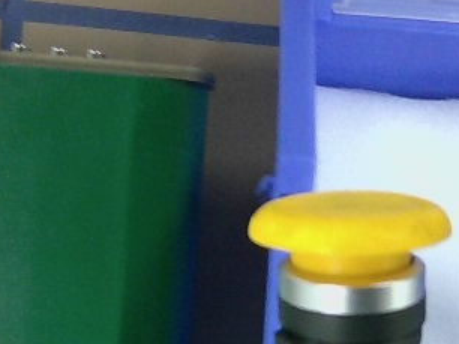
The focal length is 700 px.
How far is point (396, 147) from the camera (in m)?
0.32
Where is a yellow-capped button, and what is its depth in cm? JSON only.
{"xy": [342, 236], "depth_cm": 13.3}
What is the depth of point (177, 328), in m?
0.27
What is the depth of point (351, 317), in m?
0.13
